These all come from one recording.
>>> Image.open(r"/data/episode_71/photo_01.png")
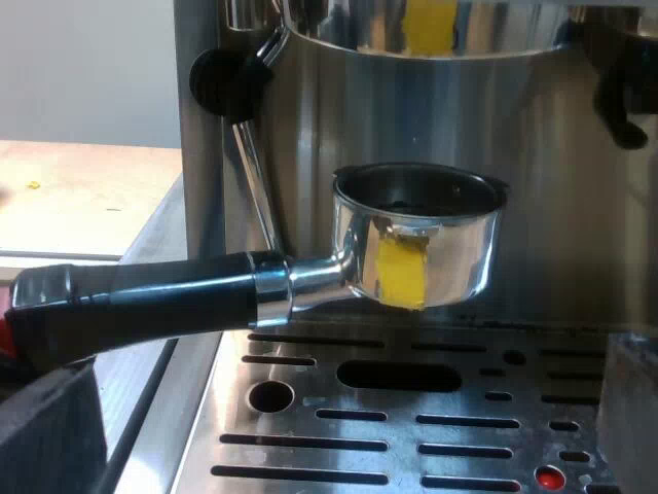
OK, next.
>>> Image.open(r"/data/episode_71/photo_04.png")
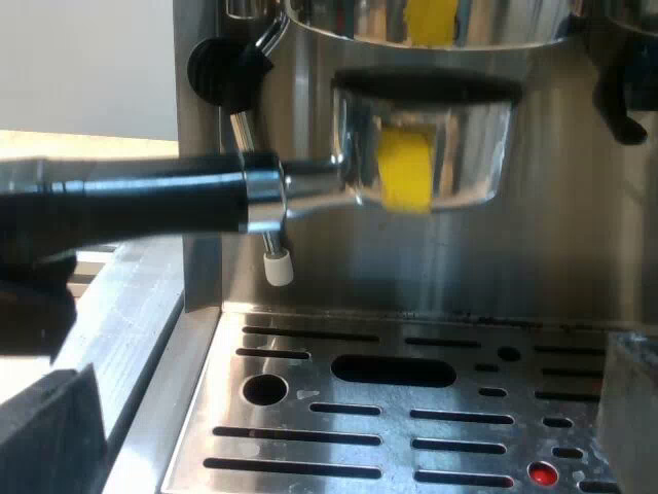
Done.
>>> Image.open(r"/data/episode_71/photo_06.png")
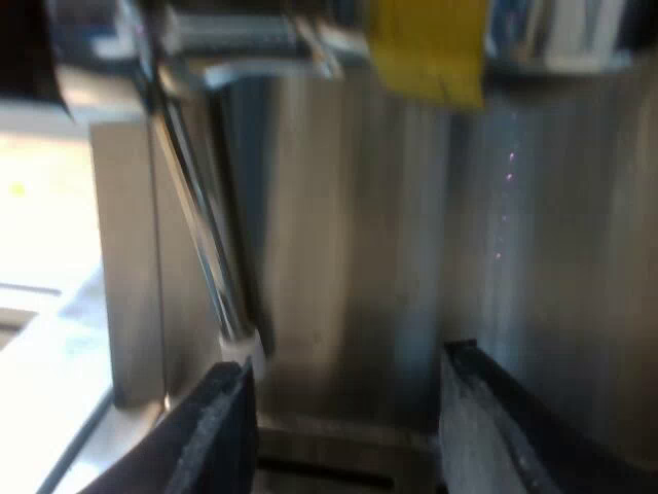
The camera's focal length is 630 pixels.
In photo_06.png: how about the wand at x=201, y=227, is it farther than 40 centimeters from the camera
No.
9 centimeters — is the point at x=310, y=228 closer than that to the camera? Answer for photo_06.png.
No.
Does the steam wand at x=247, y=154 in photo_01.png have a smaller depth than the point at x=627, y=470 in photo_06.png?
No.
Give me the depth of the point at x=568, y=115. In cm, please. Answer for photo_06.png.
15.9 centimeters.
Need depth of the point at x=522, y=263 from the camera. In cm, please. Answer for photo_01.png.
30.3 centimeters.
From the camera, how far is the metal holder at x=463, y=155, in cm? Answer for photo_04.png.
19.5 centimeters.
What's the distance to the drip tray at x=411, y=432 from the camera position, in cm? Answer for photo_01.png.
25.9 centimeters.
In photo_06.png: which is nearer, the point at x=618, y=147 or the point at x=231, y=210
The point at x=618, y=147.
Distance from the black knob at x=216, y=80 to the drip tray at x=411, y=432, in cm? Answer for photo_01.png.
16.6 centimeters.
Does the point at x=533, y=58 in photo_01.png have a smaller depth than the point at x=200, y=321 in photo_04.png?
Yes.
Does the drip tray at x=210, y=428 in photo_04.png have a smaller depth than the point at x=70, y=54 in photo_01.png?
Yes.
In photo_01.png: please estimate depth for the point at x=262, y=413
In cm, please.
26.5 centimeters.
